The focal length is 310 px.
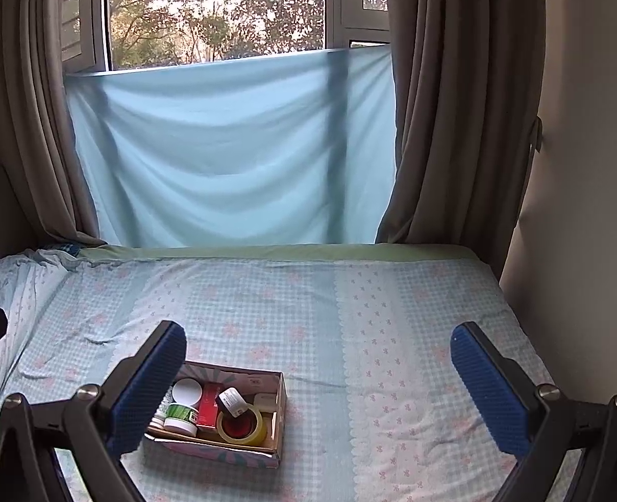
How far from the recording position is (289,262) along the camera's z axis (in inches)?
38.03

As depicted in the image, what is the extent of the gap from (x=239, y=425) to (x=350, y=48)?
1.080 m

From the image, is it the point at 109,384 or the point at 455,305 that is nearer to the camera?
the point at 109,384

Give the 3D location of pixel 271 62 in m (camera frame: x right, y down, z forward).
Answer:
(-0.124, -0.615, 0.888)

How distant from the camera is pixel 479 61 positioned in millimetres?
656

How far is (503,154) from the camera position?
83.5cm

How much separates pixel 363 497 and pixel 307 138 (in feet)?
3.414

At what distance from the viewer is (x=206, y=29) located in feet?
2.749

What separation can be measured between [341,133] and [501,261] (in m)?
0.749

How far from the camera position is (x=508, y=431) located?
66 mm

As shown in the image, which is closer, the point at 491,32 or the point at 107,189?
the point at 491,32

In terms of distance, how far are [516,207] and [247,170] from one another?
959mm

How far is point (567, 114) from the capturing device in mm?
598

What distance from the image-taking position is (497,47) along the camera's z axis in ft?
2.064

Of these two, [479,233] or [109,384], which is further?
[479,233]

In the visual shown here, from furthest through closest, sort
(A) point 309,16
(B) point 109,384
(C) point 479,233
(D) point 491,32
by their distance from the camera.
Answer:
(C) point 479,233, (A) point 309,16, (D) point 491,32, (B) point 109,384

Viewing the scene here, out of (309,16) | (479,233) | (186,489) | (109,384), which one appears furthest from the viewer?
(479,233)

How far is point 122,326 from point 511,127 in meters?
1.305

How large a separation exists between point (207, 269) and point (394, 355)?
607 mm

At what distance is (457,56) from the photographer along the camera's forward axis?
63.9 cm

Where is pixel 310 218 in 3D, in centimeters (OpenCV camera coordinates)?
(0.8, -12.6, 122.5)

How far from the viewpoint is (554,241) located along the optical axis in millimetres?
731

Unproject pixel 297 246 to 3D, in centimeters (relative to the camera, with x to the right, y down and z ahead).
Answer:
(-3.7, -1.5, 103.6)
